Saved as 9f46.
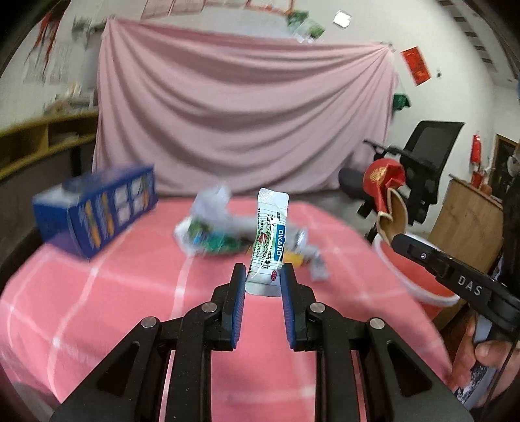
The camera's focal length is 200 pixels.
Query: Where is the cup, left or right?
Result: right
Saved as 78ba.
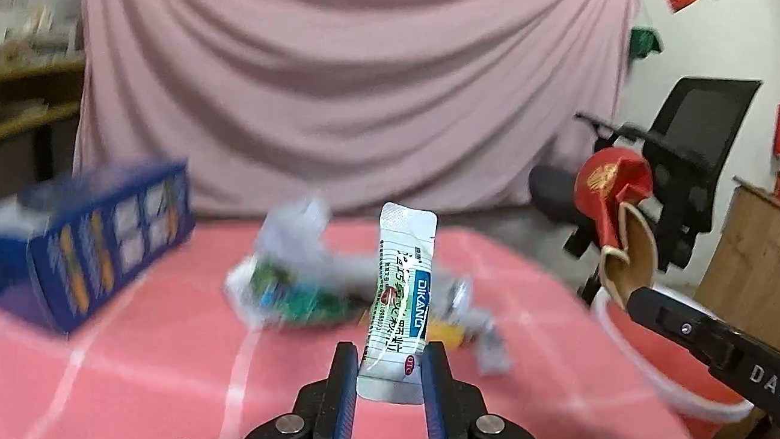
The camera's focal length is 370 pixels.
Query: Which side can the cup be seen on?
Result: right
